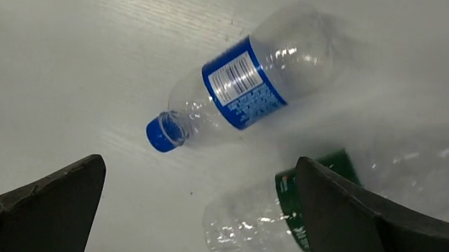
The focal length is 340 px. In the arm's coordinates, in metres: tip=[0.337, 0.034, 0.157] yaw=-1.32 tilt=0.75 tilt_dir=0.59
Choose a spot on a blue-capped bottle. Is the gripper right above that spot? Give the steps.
Blue-capped bottle: pixel (238, 94)
Going straight down, the gripper lands at: (242, 125)
Offset right in the picture ≈ -0.001 m
Offset up in the picture ≈ 0.023 m
Picture right, in the arm's axes = (cos(yaw), sin(yaw)) = (cos(-1.32), sin(-1.32)) = (0.248, -0.969)
Picture up, in the arm's axes = (-sin(yaw), cos(yaw)) = (0.969, 0.248)
Move = offset right × picture right + offset up × picture up = -0.001 × (0.248, -0.969) + 0.023 × (0.969, 0.248) = (0.022, 0.007) m
New position = tip + move = (0.337, 0.034) + (0.022, 0.007) = (0.359, 0.041) m
Length of the move = √(0.022² + 0.007²) = 0.023 m
Lined up (within 0.02 m)? 0.023 ≥ 0.02, so no
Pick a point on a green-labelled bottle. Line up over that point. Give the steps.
Green-labelled bottle: pixel (290, 204)
Going straight down, the gripper lands at: (242, 125)
Offset right in the picture ≈ 0.037 m
Offset up in the picture ≈ -0.051 m
Picture right, in the arm's axes = (cos(yaw), sin(yaw)) = (cos(-1.32), sin(-1.32)) = (0.248, -0.969)
Picture up, in the arm's axes = (-sin(yaw), cos(yaw)) = (0.969, 0.248)
Move = offset right × picture right + offset up × picture up = 0.037 × (0.248, -0.969) + (-0.051) × (0.969, 0.248) = (-0.040, -0.049) m
New position = tip + move = (0.337, 0.034) + (-0.040, -0.049) = (0.297, -0.015) m
Length of the move = √((-0.040)² + (-0.049)²) = 0.063 m
Lined up to begin with (within 0.02 m)? 0.063 ≥ 0.02, so no
